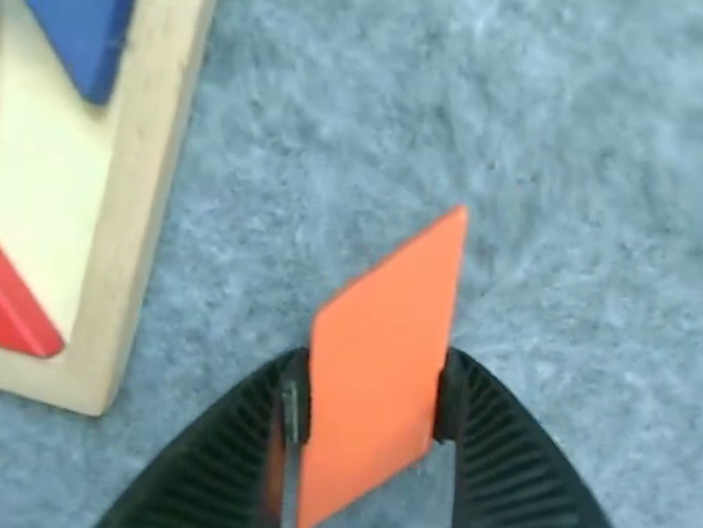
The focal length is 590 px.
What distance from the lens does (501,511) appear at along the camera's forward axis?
82 millimetres

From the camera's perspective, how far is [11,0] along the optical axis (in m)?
0.111

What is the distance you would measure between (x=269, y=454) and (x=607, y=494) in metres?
0.083

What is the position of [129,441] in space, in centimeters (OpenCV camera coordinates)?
(-4.9, 3.9, 13.5)

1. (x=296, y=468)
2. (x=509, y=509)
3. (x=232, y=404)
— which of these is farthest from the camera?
(x=296, y=468)

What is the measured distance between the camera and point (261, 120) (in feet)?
0.385

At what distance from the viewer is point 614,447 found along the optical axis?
12.9cm

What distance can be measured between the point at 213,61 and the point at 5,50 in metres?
0.038

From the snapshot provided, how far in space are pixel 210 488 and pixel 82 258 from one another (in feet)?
0.194

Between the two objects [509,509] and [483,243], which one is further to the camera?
[483,243]

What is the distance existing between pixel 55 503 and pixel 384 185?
0.343 ft

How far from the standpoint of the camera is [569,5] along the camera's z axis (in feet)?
0.356

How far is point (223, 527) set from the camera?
8.1cm

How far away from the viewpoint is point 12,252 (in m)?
0.123

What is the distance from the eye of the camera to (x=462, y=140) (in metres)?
0.116

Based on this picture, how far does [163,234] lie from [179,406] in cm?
3.9

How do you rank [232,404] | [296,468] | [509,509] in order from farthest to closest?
[296,468], [232,404], [509,509]

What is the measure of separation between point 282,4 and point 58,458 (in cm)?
10.9

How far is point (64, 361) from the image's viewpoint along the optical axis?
0.402ft

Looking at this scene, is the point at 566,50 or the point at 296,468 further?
the point at 296,468

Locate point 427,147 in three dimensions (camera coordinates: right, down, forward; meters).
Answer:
(0.015, -0.023, 0.117)

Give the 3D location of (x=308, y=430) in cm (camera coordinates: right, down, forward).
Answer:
(-0.8, 3.2, 11.4)
